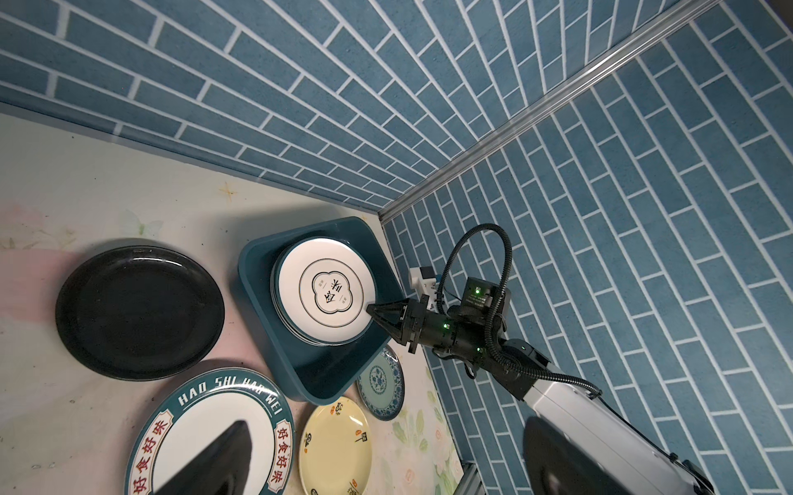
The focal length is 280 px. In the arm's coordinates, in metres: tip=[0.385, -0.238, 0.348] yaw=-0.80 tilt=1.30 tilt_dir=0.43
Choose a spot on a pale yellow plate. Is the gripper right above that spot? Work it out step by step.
Pale yellow plate: pixel (334, 461)
Going straight down, the gripper lands at: (111, 484)
Gap right in the picture: about 0.274 m
Gap up in the picture: about 0.038 m
Picture right, in the arm's axes = (cos(yaw), sin(yaw)) = (cos(-0.80), sin(-0.80)) = (0.697, -0.717)
Picture up, in the arm's axes = (-sin(yaw), cos(yaw)) = (0.717, 0.697)
Move = gap right * picture right + gap up * picture up = 0.274 * (0.697, -0.717) + 0.038 * (0.717, 0.697) = (0.218, -0.170) m
Target = tip + move = (0.385, -0.238) + (0.218, -0.170) = (0.603, -0.408) m
Length of the move = sqrt(0.218^2 + (-0.170)^2) = 0.276 m
Lined up (within 0.02 m)? 0.276 >= 0.02, so no
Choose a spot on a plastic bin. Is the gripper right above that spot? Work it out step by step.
Plastic bin: pixel (315, 372)
Going straight down, the gripper lands at: (111, 484)
Gap right in the picture: about 0.201 m
Gap up in the picture: about 0.150 m
Picture right, in the arm's axes = (cos(yaw), sin(yaw)) = (cos(-0.80), sin(-0.80)) = (0.697, -0.717)
Picture up, in the arm's axes = (-sin(yaw), cos(yaw)) = (0.717, 0.697)
Move = gap right * picture right + gap up * picture up = 0.201 * (0.697, -0.717) + 0.150 * (0.717, 0.697) = (0.248, -0.040) m
Target = tip + move = (0.385, -0.238) + (0.248, -0.040) = (0.633, -0.278) m
Length of the move = sqrt(0.248^2 + (-0.040)^2) = 0.251 m
Lined up (within 0.02 m)? 0.251 >= 0.02, so no
